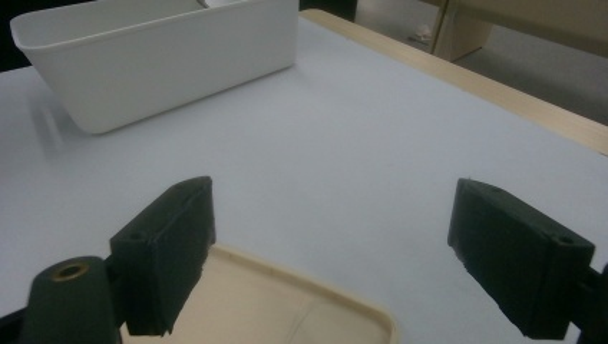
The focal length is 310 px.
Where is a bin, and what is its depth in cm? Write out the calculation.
Location: (165, 65)
Opposite edges: (42, 76), (295, 31)
Size in pixels = √((295 − 42)² + (76 − 31)²) = 257 px
True size ≈ 25.4 cm
Depth = focal length × true size / size in pixels = 310 × 25.4 / 257 = 30.6 cm
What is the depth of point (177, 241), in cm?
7.2
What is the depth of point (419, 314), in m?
0.190
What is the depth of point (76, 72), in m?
0.265
